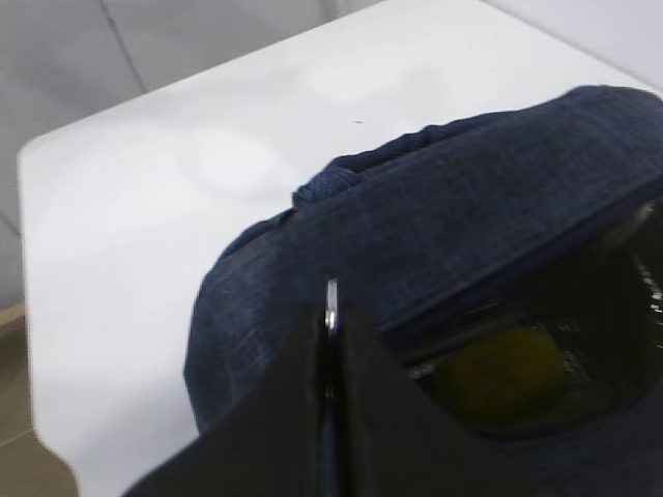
point (x=442, y=60) depth estimate: 61 cm.
measured depth of point (x=98, y=242): 48 cm.
point (x=337, y=99) distance to camera: 58 cm.
